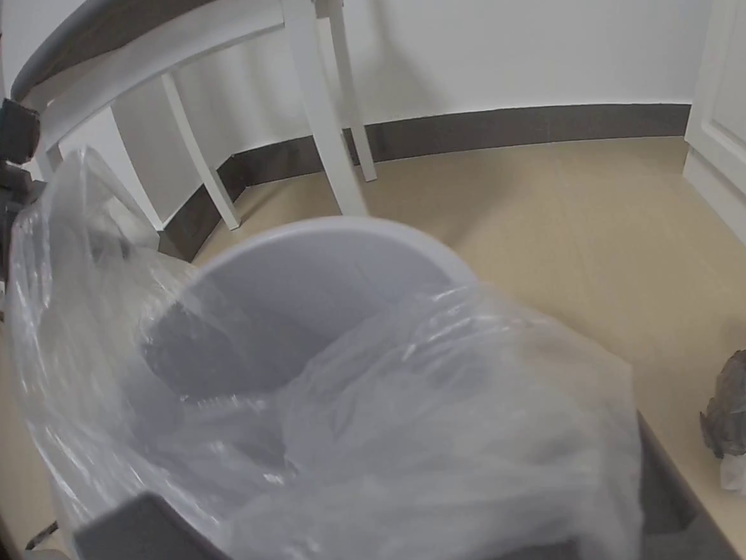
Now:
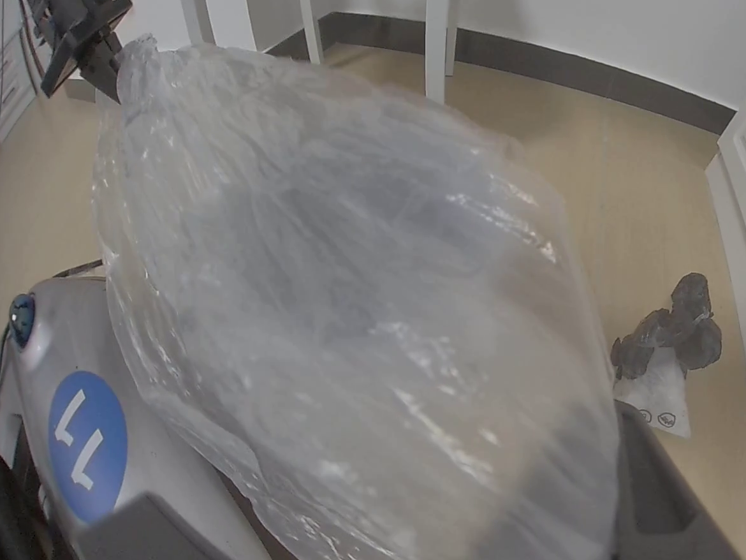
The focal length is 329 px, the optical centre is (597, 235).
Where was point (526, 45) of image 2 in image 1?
[445, 118]
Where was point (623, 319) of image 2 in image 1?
[691, 385]
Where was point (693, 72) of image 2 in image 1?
[627, 81]
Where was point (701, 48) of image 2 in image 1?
[625, 53]
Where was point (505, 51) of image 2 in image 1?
[425, 133]
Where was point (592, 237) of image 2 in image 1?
[603, 298]
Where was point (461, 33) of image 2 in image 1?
[371, 130]
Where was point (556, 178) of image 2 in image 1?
[533, 246]
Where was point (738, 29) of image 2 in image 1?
[655, 20]
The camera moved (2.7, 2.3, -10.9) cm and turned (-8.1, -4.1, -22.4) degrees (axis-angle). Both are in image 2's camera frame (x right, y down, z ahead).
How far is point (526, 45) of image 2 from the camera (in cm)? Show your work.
In image 1: (445, 118)
Lens distortion: too large to triangulate
Estimated depth: about 75.4 cm
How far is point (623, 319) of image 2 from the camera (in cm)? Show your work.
In image 1: (691, 385)
Lens distortion: too large to triangulate
Estimated depth: about 48.5 cm
